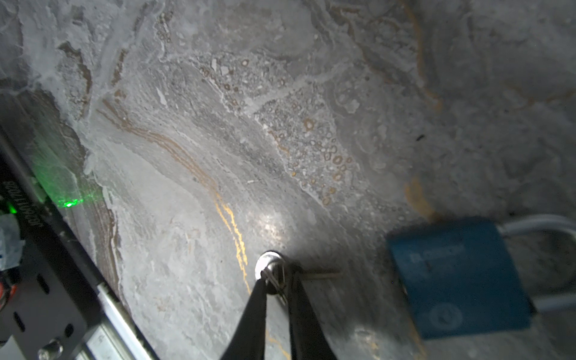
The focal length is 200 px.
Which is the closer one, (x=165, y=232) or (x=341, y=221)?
(x=341, y=221)

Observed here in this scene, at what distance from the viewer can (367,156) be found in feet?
0.297

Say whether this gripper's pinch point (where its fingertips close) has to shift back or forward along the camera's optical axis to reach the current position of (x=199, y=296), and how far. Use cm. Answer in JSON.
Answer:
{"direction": "forward", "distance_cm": 2.2}

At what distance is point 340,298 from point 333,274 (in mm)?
11

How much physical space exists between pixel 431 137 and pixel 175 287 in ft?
0.500

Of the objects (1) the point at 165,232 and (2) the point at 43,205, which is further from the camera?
(2) the point at 43,205

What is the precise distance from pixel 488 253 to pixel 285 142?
85 mm

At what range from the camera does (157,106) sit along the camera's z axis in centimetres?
12.1

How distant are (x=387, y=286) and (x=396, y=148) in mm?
57

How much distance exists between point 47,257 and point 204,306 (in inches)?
4.56

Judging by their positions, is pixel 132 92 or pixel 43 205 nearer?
pixel 132 92

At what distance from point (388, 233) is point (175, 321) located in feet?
0.425

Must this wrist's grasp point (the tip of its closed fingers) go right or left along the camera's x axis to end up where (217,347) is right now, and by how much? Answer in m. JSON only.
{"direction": "left", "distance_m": 0.033}

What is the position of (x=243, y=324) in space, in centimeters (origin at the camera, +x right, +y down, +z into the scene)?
(-1.1, 4.6, 6.6)

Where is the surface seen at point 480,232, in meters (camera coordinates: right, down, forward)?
(0.071, 0.019, 0.070)

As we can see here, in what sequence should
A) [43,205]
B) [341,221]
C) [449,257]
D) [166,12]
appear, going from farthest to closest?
[43,205] > [166,12] > [341,221] > [449,257]

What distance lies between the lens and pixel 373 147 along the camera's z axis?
9.0 centimetres

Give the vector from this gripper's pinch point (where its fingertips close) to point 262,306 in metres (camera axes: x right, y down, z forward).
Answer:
(-0.005, -0.004, -0.019)

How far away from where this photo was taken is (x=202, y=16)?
11.1cm

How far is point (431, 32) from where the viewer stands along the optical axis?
83 mm

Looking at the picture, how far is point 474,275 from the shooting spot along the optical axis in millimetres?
70

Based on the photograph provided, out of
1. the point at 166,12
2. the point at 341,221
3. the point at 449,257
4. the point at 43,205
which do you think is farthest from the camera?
the point at 43,205

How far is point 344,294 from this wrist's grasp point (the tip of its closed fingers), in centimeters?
3.2

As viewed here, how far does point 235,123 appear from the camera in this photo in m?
0.108

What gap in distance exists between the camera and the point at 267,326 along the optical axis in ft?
0.346

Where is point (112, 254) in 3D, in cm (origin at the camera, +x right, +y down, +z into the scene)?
(-11.0, 5.0, 13.4)

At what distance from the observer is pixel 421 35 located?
8.4 cm
